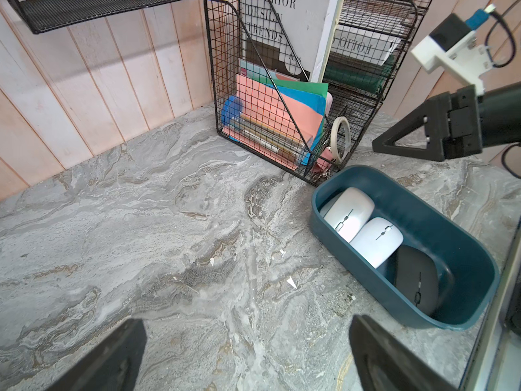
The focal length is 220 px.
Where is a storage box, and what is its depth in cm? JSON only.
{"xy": [468, 274], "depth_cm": 32.4}
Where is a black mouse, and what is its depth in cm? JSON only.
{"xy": [416, 282], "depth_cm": 31.9}
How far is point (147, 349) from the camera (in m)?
0.287
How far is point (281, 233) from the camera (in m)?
0.390
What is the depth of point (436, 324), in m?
0.251
